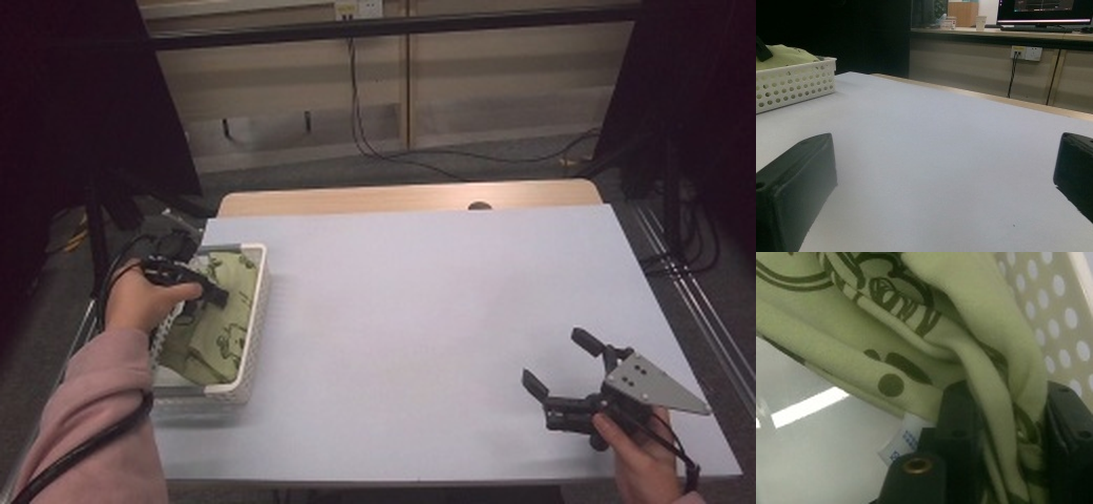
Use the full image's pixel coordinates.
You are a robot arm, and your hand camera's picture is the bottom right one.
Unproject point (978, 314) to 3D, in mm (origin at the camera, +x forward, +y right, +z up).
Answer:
(88, 14, 16)

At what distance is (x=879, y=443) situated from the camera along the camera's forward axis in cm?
18.8

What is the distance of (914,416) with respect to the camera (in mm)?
104

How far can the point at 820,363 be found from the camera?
10.6 cm

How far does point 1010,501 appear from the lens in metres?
0.09

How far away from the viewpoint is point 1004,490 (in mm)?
88

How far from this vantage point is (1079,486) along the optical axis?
7.3cm

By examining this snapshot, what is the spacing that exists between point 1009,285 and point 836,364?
109 millimetres

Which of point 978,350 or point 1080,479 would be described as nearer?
point 1080,479

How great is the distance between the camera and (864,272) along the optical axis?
0.11 meters

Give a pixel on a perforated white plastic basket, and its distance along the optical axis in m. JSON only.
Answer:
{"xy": [1080, 332], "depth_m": 0.131}

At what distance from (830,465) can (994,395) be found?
0.408ft

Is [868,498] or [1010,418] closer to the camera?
[1010,418]

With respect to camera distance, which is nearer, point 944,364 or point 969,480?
point 969,480

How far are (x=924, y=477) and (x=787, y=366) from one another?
14.3 cm

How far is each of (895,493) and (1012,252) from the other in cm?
13.7

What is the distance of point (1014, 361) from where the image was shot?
0.288ft

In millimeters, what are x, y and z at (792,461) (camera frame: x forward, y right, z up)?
(186, -65, -42)
